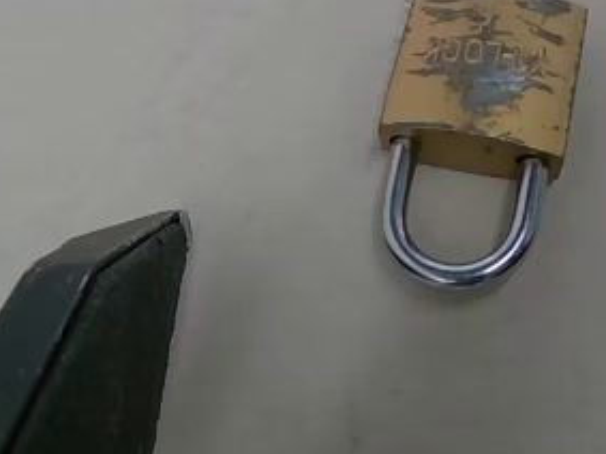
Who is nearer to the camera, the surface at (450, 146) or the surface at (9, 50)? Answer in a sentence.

Checking the surface at (450, 146) against the surface at (9, 50), the one with less depth is the surface at (450, 146).

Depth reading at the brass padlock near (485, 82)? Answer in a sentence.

The distance between the lens and the brass padlock near (485, 82) is 0.101 m.

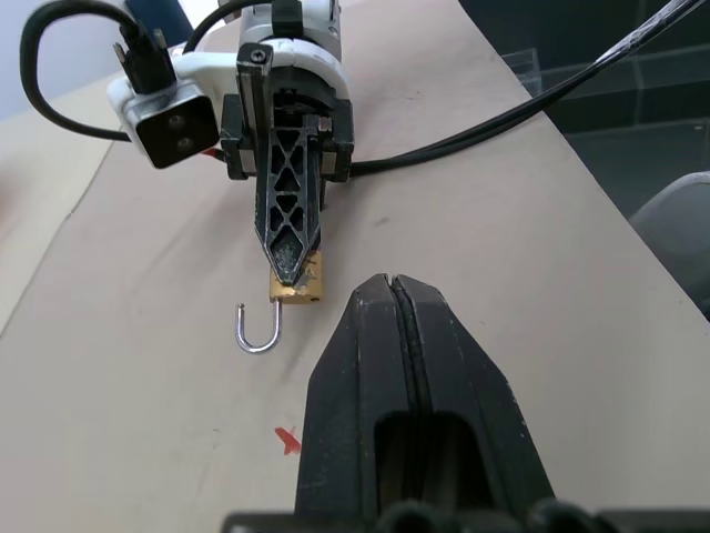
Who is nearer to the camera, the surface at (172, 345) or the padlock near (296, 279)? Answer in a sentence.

Checking the surface at (172, 345) against the padlock near (296, 279), the one with less depth is the padlock near (296, 279).

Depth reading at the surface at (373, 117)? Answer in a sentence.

The distance between the lens and the surface at (373, 117) is 0.323 m.

